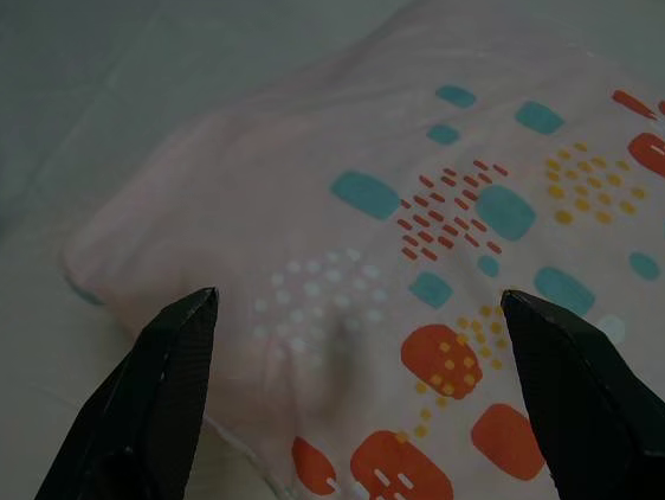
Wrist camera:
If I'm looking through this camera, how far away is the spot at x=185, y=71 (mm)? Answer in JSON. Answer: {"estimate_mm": 513}
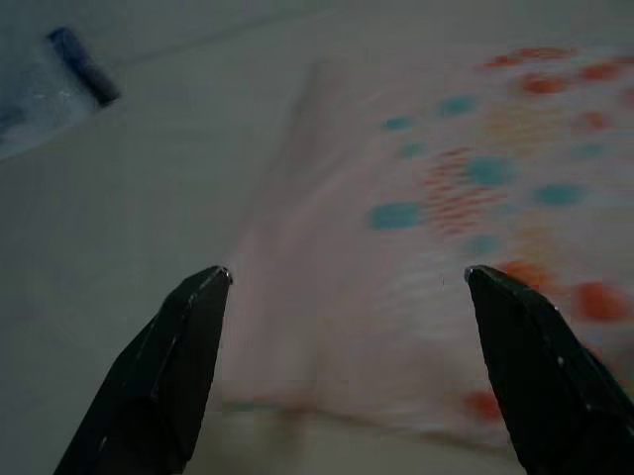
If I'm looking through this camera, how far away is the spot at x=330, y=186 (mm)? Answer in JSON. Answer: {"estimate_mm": 332}
